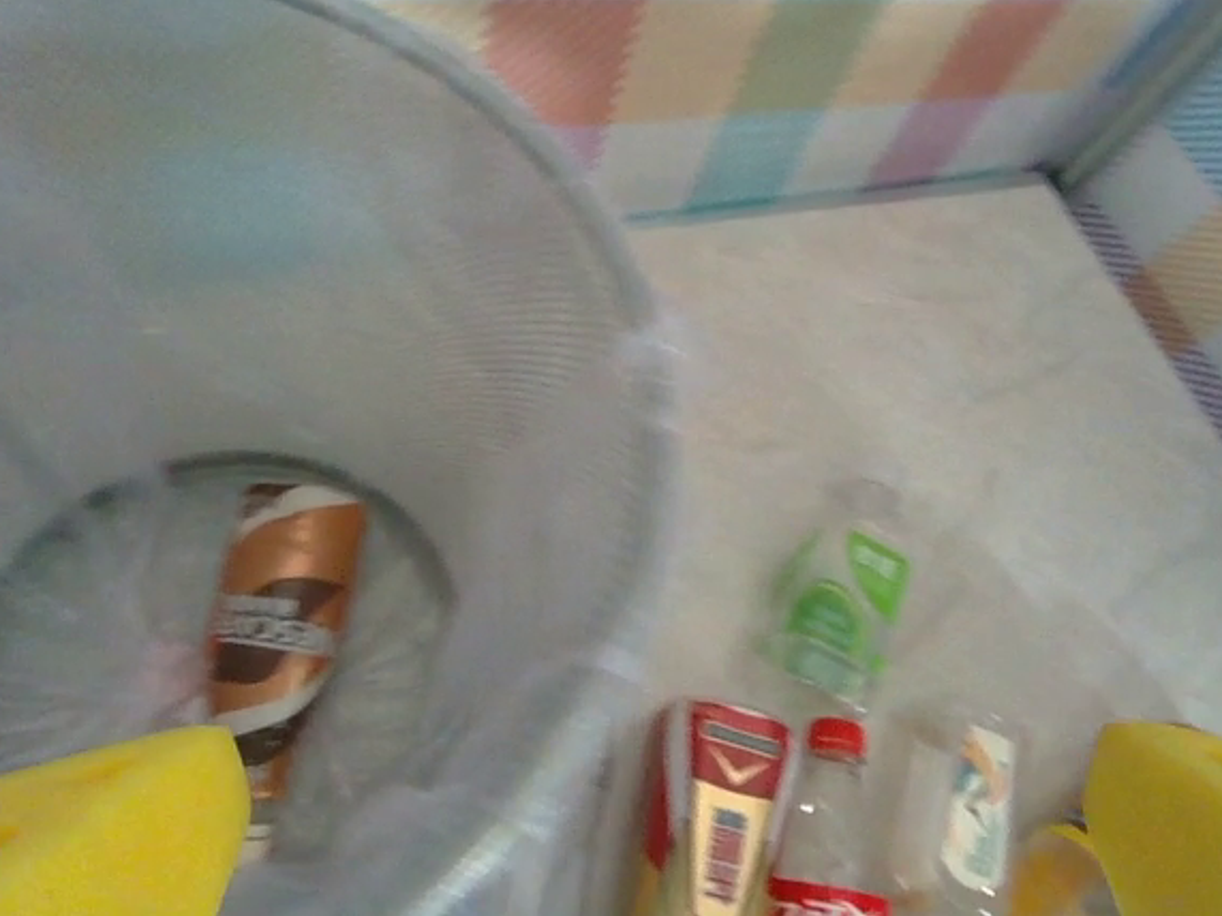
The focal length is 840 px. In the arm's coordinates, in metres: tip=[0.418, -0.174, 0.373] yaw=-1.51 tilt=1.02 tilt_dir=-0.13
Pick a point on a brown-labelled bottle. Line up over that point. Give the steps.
Brown-labelled bottle: at (287, 621)
Going straight down, the gripper lands at: (545, 838)
Error right in the image ≈ -0.080 m
Error up in the image ≈ 0.106 m
Image right, in the arm's axes = (cos(yaw), sin(yaw)) = (cos(-1.51), sin(-1.51)) = (0.061, -0.998)
Image up, in the arm's axes = (-sin(yaw), cos(yaw)) = (0.998, 0.061)
Move = error right × image right + error up × image up = -0.080 × (0.061, -0.998) + 0.106 × (0.998, 0.061) = (0.101, 0.086) m
Target = tip + move = (0.418, -0.174) + (0.101, 0.086) = (0.519, -0.088) m
Length of the move = √(0.101² + 0.086²) = 0.133 m
Lined up before the move (within 0.02 m)? 0.133 ≥ 0.02, so no
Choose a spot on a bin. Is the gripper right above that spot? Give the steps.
Bin: at (416, 322)
Going straight down, the gripper lands at: (545, 838)
Error right in the image ≈ -0.042 m
Error up in the image ≈ 0.181 m
Image right, in the arm's axes = (cos(yaw), sin(yaw)) = (cos(-1.51), sin(-1.51)) = (0.061, -0.998)
Image up, in the arm's axes = (-sin(yaw), cos(yaw)) = (0.998, 0.061)
Move = error right × image right + error up × image up = -0.042 × (0.061, -0.998) + 0.181 × (0.998, 0.061) = (0.178, 0.053) m
Target = tip + move = (0.418, -0.174) + (0.178, 0.053) = (0.596, -0.121) m
Length of the move = √(0.178² + 0.053²) = 0.186 m
Lined up (within 0.02 m)? 0.186 ≥ 0.02, so no
